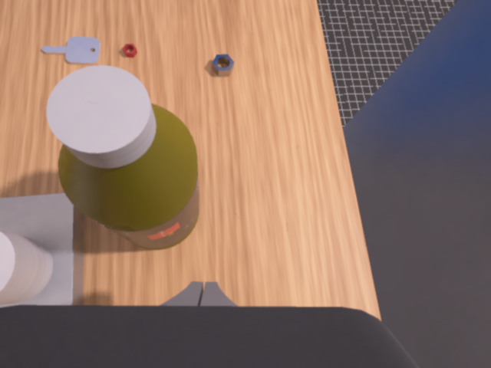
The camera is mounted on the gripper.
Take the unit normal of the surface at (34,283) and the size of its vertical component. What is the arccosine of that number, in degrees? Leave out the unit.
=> 90
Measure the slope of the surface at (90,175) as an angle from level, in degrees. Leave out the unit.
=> 61
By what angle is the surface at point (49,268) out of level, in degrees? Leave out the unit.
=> 88
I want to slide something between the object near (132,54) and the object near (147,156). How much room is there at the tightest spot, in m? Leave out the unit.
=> 0.102
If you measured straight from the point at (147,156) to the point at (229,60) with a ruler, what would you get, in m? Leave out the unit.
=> 0.182
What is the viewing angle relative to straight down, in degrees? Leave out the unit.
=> 19
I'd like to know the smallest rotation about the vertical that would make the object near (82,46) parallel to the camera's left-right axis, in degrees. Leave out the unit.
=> 3
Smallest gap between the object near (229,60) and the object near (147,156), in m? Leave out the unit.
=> 0.093
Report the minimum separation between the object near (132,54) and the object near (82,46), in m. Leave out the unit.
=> 0.018
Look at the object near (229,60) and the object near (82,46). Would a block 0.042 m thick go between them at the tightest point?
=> yes
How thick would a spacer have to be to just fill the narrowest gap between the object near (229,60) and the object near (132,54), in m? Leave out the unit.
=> 0.062
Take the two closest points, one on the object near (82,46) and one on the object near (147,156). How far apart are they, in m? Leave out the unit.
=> 0.103
